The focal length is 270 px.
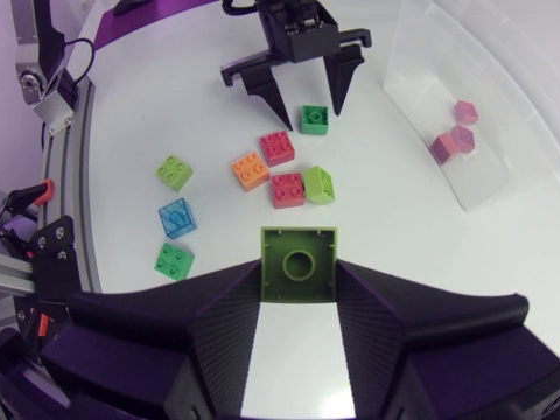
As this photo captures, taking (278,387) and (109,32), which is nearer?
(278,387)

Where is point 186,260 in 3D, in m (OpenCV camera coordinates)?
(-0.095, 0.052, 0.254)

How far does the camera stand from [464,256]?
0.266 m

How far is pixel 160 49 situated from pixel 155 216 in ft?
1.083

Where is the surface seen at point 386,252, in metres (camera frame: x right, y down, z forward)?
(0.116, 0.048, 0.272)

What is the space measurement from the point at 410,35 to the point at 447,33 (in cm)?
7.4

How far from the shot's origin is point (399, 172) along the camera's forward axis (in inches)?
11.93

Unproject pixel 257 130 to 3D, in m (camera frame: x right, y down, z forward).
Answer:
(-0.030, -0.100, 0.324)

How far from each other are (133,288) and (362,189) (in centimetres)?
28.9

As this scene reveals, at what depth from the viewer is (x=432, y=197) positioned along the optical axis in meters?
0.291

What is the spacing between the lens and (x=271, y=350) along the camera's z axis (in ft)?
0.793

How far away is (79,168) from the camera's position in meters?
0.287

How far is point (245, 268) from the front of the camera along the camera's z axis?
87mm

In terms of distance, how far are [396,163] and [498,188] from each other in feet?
0.440

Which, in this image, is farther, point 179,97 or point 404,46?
point 179,97

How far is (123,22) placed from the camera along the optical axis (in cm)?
44.5

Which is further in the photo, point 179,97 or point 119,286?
point 179,97

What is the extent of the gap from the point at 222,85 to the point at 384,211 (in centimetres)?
28.3

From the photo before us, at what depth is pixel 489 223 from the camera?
0.278 m

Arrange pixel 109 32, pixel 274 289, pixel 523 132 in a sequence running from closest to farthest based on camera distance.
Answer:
1. pixel 274 289
2. pixel 523 132
3. pixel 109 32

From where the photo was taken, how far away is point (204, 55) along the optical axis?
378 millimetres

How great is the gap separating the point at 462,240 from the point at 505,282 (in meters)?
0.099

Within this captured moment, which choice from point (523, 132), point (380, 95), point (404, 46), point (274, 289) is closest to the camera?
point (274, 289)
